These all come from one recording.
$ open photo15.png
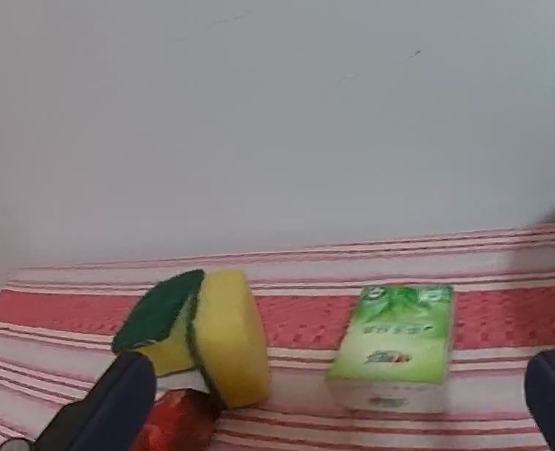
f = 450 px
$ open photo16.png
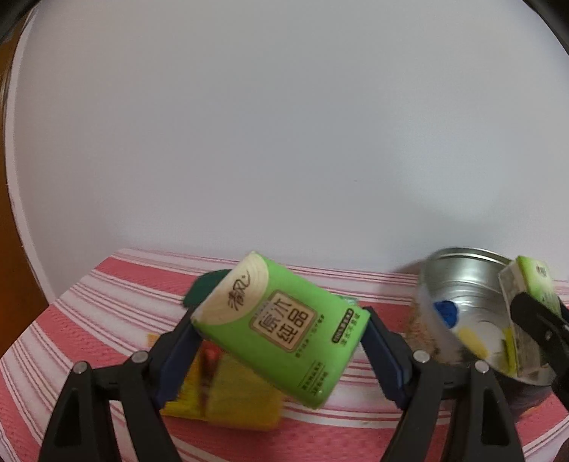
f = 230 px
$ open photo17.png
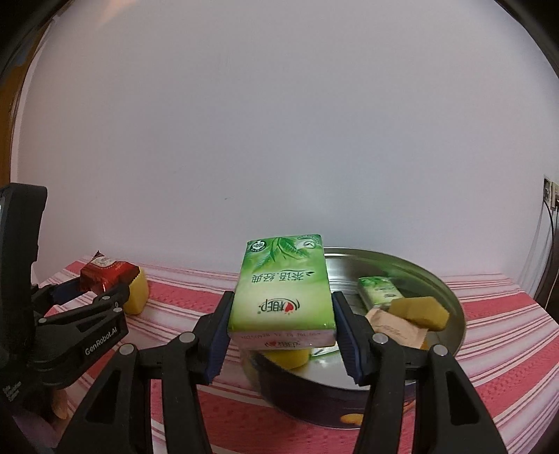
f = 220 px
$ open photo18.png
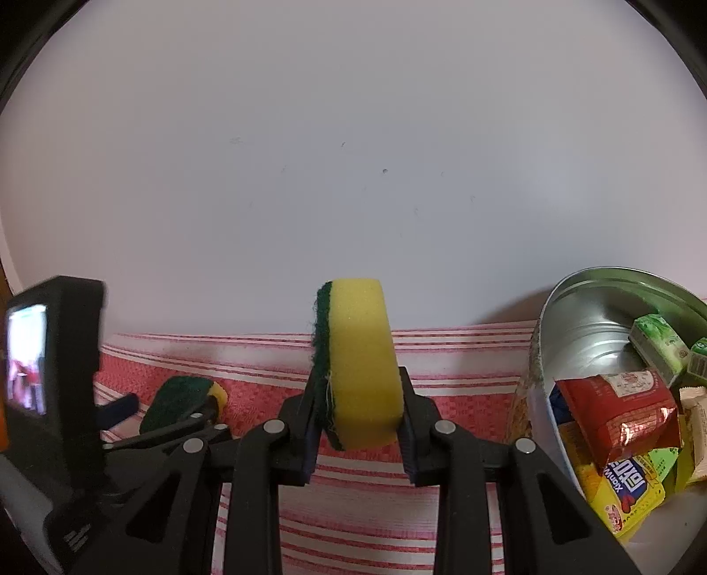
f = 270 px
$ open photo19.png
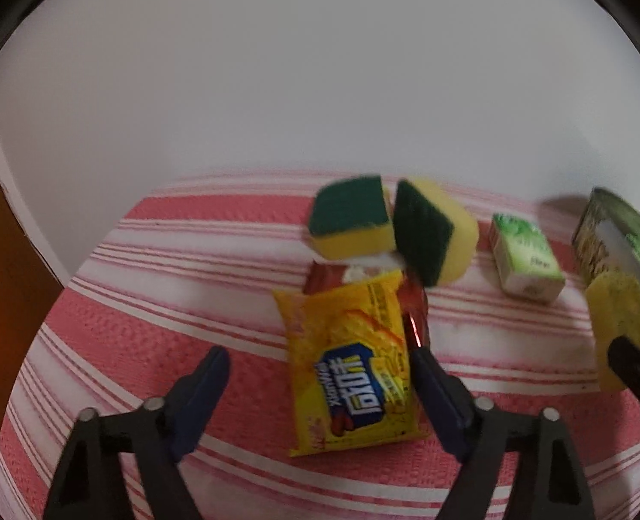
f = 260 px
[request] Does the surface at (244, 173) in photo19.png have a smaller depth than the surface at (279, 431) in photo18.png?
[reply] nope
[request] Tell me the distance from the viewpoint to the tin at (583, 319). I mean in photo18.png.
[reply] about 19.0cm
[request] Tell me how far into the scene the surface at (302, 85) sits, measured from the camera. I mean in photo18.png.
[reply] about 17.2cm
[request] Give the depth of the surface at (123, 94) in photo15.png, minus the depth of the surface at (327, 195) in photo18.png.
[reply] 14.0cm
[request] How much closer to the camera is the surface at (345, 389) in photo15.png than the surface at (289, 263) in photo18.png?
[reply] 7.8cm
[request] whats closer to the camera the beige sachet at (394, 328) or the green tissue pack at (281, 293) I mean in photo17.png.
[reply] the green tissue pack
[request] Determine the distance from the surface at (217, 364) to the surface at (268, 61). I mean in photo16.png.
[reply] about 37.3cm
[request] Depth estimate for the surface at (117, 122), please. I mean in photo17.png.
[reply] about 31.5cm
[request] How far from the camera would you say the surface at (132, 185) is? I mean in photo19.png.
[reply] about 40.0cm
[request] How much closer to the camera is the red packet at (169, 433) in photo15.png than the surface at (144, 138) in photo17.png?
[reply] 14.0cm
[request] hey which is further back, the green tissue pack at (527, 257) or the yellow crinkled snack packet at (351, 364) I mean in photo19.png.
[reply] the green tissue pack
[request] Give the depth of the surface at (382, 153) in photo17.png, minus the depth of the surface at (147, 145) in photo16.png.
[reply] -5.0cm
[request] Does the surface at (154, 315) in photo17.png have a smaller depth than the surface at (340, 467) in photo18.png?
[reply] nope
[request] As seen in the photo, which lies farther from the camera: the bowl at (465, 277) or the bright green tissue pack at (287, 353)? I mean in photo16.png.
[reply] the bowl
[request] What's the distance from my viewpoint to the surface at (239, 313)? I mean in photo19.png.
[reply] about 16.4cm
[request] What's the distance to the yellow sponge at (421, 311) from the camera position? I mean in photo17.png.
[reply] about 18.5cm
